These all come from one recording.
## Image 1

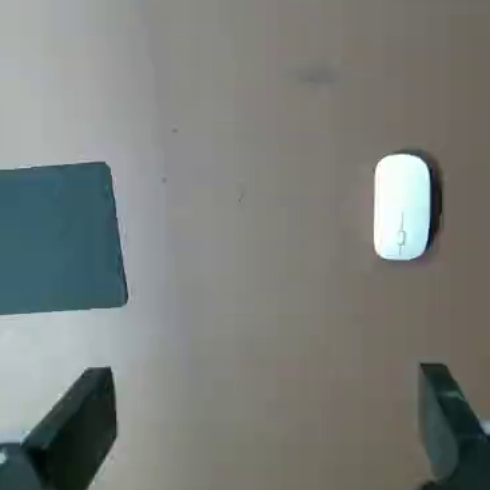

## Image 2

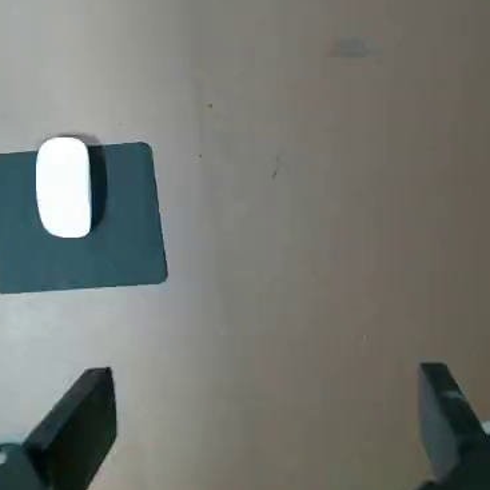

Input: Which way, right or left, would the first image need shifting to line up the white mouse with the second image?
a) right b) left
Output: b
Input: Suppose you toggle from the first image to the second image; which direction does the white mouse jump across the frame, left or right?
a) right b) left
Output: b
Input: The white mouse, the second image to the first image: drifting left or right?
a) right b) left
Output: a
